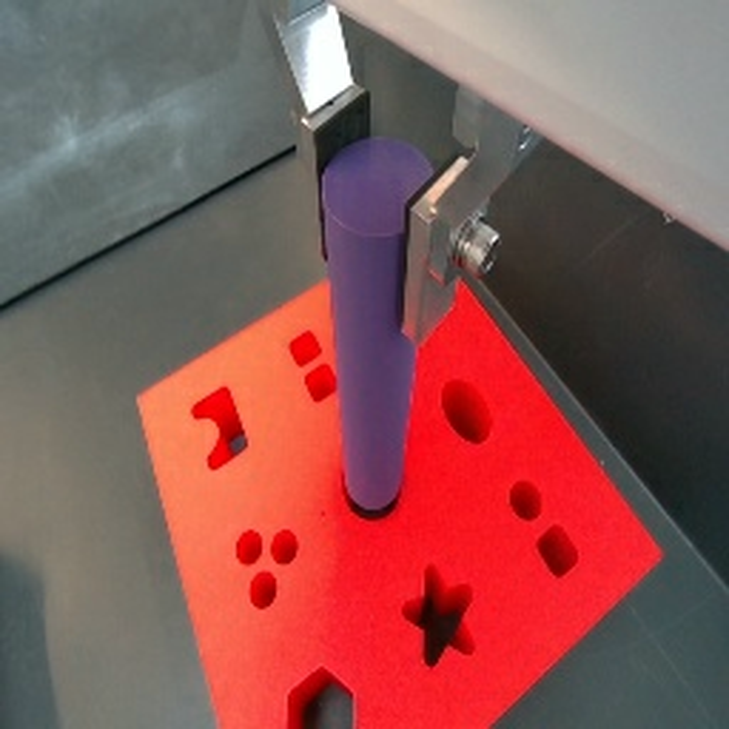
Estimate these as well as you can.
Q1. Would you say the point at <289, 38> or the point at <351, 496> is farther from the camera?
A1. point at <351, 496>

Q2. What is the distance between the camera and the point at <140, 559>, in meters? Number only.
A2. 0.301

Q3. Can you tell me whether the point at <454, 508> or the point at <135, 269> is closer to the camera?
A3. point at <454, 508>

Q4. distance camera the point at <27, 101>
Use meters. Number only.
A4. 0.402

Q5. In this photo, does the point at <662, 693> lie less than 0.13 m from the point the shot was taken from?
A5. no

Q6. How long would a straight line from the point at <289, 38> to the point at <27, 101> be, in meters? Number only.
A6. 0.417

